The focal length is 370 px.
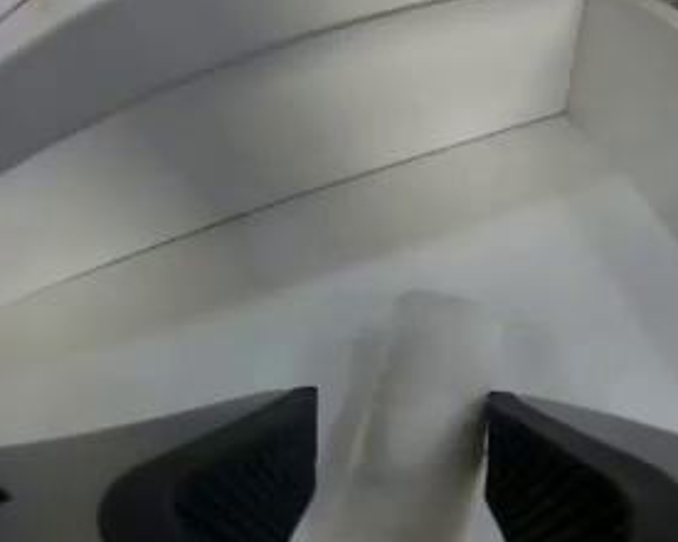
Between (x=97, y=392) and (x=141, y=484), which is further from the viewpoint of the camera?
(x=97, y=392)

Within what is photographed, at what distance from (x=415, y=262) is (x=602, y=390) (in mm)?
90

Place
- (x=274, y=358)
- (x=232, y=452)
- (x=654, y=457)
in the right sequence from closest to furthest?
(x=654, y=457), (x=232, y=452), (x=274, y=358)

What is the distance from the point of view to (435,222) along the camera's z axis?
0.531ft

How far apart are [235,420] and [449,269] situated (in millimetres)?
102

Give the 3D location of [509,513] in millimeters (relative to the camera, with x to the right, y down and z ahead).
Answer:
(39, 62, 80)

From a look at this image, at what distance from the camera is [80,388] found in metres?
0.175

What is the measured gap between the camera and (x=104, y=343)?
182 millimetres

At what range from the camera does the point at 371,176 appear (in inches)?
7.21

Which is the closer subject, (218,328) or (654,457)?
(654,457)

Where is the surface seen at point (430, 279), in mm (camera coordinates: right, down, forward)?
(37, 4, 151)

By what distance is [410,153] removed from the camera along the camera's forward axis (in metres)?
0.178

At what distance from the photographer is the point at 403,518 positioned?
0.087 metres

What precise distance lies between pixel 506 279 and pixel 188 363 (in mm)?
141

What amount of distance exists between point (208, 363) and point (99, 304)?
0.271 ft

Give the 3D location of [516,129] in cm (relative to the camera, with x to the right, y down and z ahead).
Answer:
(9.3, -7.4, 17.2)

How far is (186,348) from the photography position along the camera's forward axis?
16.8 centimetres

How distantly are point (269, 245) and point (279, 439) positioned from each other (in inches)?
4.22

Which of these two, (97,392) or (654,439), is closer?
(654,439)

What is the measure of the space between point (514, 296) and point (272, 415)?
0.327 ft

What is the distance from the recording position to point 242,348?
16.1cm

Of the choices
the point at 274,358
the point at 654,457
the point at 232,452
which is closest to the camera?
the point at 654,457

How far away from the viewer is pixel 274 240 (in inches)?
7.12
